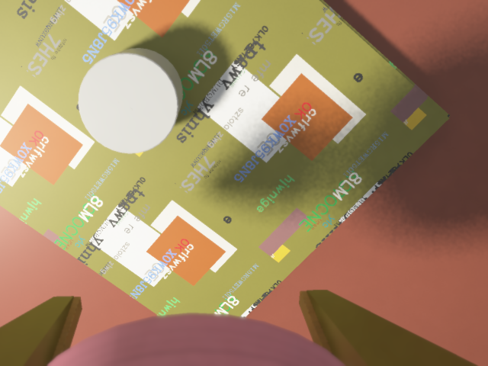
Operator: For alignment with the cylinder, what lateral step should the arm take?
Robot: Left: 2.0 centimetres
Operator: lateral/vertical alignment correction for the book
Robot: Left: 0.1 centimetres, up: 0.5 centimetres
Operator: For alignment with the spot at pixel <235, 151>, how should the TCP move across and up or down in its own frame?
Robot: Right: 2.0 centimetres, up: 2.9 centimetres
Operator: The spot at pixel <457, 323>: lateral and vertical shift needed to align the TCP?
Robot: Right: 13.2 centimetres, down: 6.0 centimetres
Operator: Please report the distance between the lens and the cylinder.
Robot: 16.0 centimetres
